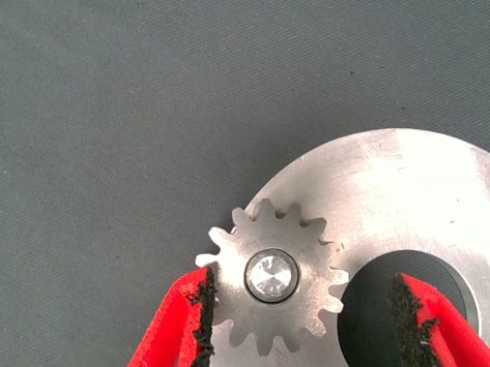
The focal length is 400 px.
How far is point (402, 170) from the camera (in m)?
0.138
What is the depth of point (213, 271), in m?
0.096
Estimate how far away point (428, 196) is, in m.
0.138
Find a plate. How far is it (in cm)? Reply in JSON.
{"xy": [424, 194], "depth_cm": 13.8}
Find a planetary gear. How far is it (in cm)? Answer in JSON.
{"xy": [272, 276], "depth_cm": 9.5}
